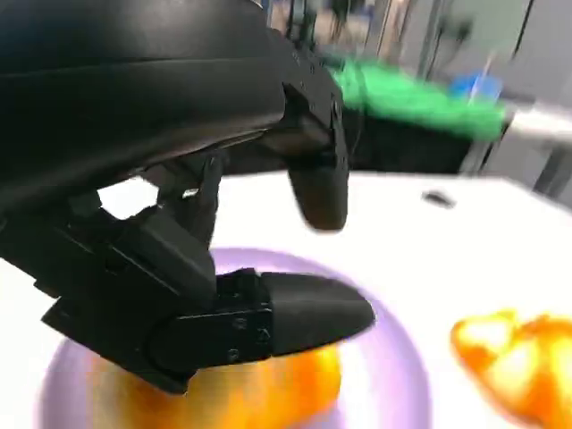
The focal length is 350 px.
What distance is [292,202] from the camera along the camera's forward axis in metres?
0.431

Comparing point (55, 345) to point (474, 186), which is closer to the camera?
point (55, 345)

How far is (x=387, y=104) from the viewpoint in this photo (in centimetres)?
69.9

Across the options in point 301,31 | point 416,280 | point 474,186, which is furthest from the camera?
point 301,31

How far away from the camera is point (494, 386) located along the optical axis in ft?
0.672

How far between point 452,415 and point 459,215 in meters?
0.315

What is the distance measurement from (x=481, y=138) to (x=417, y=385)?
0.718 metres

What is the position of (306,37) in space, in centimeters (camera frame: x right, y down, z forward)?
(4.6, -53.7, 104.8)

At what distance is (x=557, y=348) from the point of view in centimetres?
20.5

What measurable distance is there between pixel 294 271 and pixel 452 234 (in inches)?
9.12

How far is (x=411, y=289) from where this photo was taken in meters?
0.304

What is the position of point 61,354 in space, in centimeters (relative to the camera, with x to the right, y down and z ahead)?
(-12.0, 7.3, 18.2)

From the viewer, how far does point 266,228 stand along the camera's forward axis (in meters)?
0.368

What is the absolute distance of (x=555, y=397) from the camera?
0.190 m

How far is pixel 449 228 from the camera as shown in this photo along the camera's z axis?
1.383 ft

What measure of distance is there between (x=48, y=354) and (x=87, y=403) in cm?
5.8

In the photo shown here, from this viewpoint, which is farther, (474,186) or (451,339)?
(474,186)

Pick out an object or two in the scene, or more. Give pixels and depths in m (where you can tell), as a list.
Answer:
- blurred bread [513,357]: 0.207 m
- orange bread [240,393]
- plate [393,357]: 0.210 m
